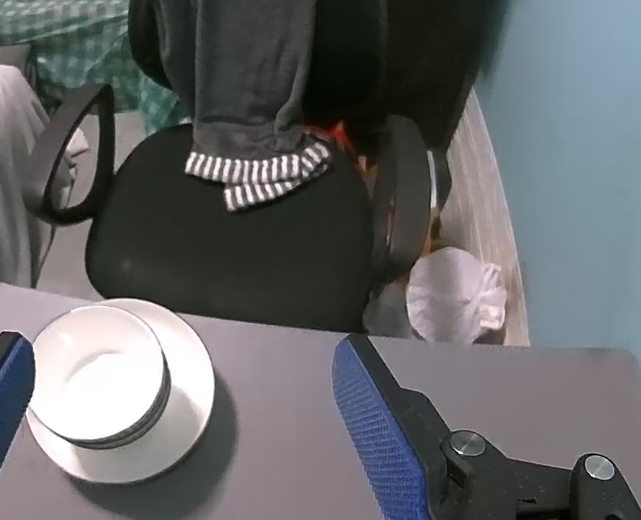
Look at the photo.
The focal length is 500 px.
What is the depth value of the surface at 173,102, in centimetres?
Roughly 143.4 cm.
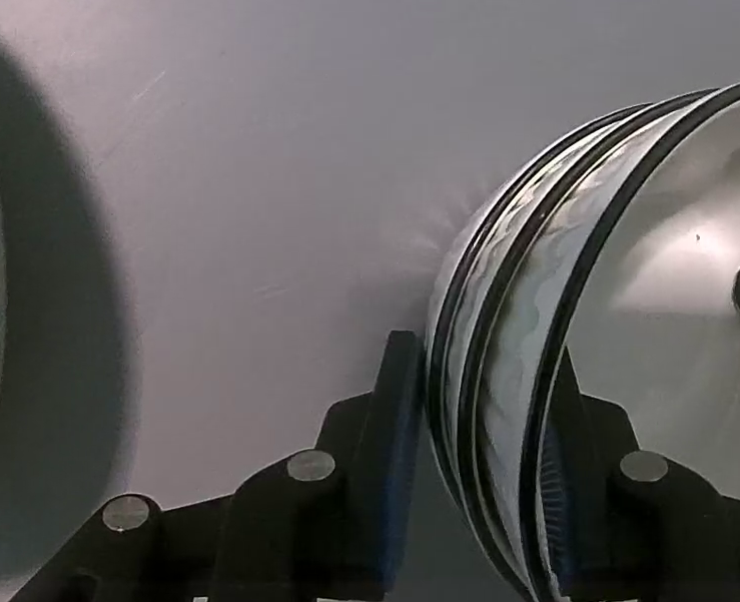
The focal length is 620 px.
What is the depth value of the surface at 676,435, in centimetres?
Roughly 14.2 cm.
